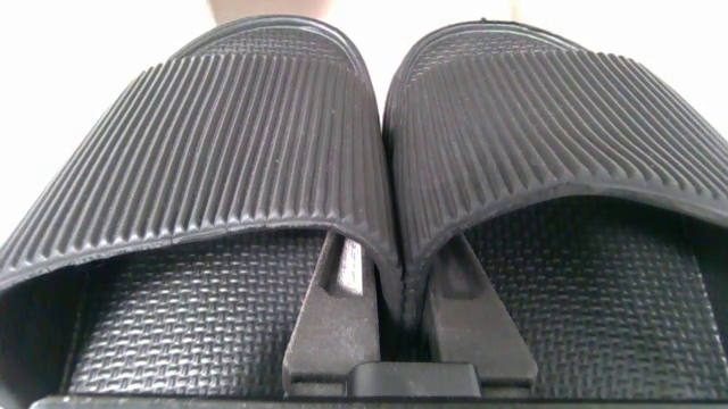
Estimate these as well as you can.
I want to know how far the surface at (216,40) is from the camera.
(A) 76 mm
(B) 141 mm
B
Tell me how far into the scene the surface at (463,43) sits, measured from the camera.
(A) 144 mm
(B) 205 mm
A
How far do you reckon the surface at (283,42) is from the surface at (226,35)?
(A) 22 mm
(B) 10 mm
A
